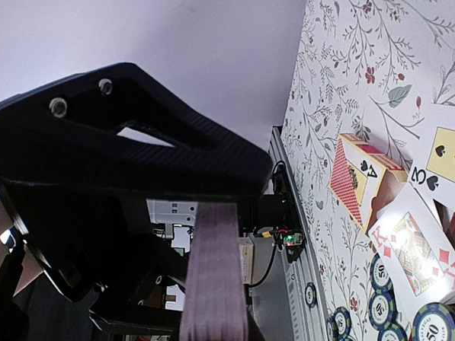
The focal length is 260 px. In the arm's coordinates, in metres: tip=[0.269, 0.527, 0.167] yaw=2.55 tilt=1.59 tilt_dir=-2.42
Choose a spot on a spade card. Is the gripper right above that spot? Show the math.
Spade card: at (432, 174)
Where the gripper would land: (216, 314)
Gap right in the picture ≈ 0.055 m
Gap up in the picture ≈ 0.047 m
Picture right, in the arm's axes = (cos(yaw), sin(yaw)) = (cos(2.55), sin(2.55)) = (-0.830, 0.558)
Picture up, in the arm's axes = (-sin(yaw), cos(yaw)) = (-0.558, -0.830)
Move = gap right · picture right + gap up · picture up = 0.055 · (-0.830, 0.558) + 0.047 · (-0.558, -0.830) = (-0.072, -0.008) m
Target = tip + move = (0.269, 0.527) + (-0.072, -0.008) = (0.197, 0.519) m
Distance to move = √((-0.072)² + (-0.008)²) = 0.072 m
Lined up (within 0.02 m)? 0.072 ≥ 0.02, so no
